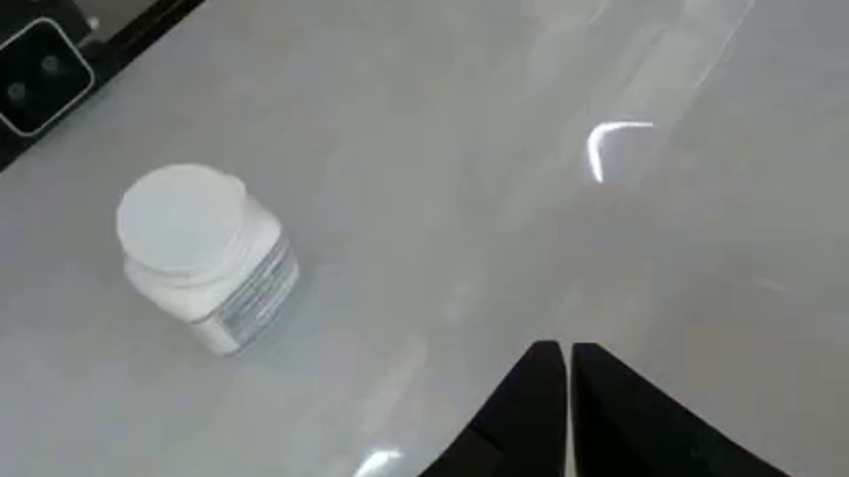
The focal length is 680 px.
the depth at the white bottle seen at <211, 259>?
=> That's 21.1 centimetres.
Teleop here, how wide is the white cap seen at <182, 205> so I can set the jaws?
=> It measures about 3.6 centimetres.
From where this photo was taken, how far away is the white cap seen at <182, 205>?
=> It's about 21.3 centimetres away.
Could you tell me the width of the white bottle seen at <211, 259>?
=> Best guess: 4.7 centimetres.
